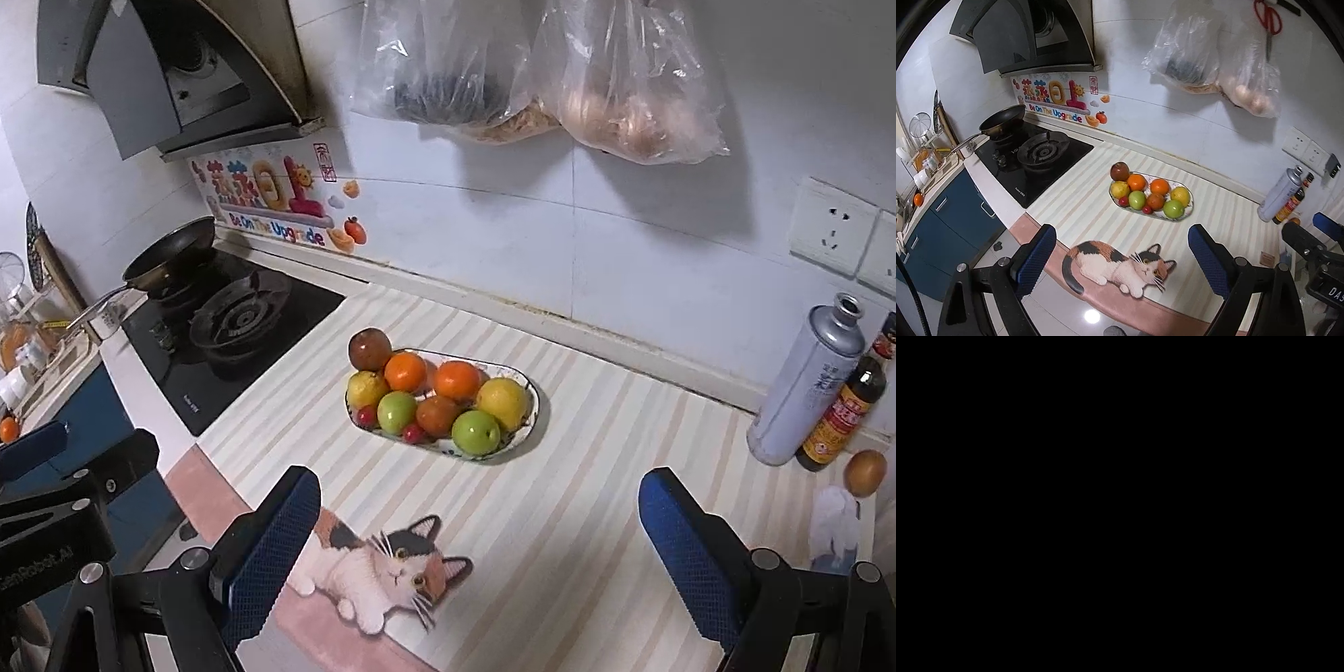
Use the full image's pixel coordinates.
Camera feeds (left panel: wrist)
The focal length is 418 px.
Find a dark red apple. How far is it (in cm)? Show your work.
Position in the image: (370, 349)
Edges: (347, 350), (392, 350)
Apparent size = 392 − 347 = 45 px
Physical size ≈ 6.5 cm
Depth = focal length × physical size / apparent size = 418 × 6.5 / 45 = 60.4 cm
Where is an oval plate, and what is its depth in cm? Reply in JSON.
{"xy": [535, 400], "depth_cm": 54.3}
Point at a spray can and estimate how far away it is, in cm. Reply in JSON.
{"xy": [805, 396], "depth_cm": 35.6}
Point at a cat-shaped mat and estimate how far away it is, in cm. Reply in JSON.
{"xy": [380, 571], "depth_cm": 42.5}
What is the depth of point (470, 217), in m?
0.591
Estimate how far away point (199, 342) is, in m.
0.698
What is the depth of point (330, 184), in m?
0.710
